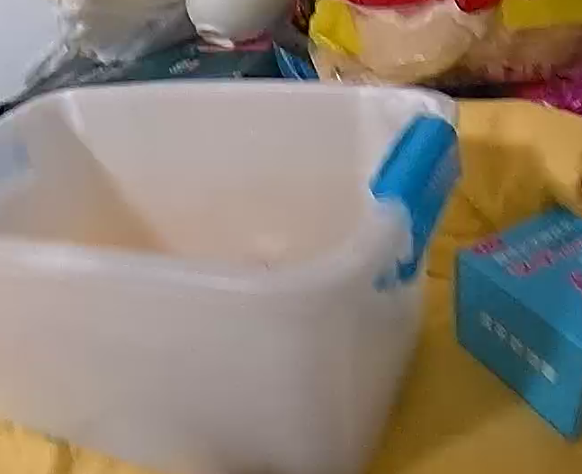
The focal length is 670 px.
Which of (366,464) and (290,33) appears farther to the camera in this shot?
(290,33)

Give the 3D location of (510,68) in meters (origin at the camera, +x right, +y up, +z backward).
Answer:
(0.149, 0.121, -0.440)

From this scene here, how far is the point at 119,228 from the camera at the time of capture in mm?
445

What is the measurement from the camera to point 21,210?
0.399m

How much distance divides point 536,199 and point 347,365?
0.621ft

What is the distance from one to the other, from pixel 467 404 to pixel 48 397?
0.696 ft

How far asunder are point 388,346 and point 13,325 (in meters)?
0.168

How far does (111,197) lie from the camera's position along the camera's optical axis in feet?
1.432

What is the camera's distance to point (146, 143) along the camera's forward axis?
1.338 feet

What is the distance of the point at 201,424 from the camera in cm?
26.9

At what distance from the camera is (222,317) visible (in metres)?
0.222

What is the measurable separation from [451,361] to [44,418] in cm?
22.1

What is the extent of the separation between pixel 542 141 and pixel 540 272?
9.6 centimetres

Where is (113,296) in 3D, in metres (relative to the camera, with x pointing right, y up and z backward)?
(-0.064, -0.020, -0.236)

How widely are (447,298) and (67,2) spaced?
1.426 feet

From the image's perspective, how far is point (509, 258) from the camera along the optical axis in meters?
0.332

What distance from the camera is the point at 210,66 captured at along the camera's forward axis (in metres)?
0.583

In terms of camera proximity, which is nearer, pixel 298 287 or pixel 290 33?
pixel 298 287

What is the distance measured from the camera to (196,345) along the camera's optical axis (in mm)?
238

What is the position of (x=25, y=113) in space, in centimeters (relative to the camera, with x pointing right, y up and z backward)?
(-16.7, 8.3, -39.9)

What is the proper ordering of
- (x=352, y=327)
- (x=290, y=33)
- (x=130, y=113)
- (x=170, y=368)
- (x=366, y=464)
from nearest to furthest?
(x=352, y=327), (x=170, y=368), (x=366, y=464), (x=130, y=113), (x=290, y=33)

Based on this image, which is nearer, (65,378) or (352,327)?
(352,327)

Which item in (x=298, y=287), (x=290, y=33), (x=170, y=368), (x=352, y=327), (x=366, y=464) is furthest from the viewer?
(x=290, y=33)
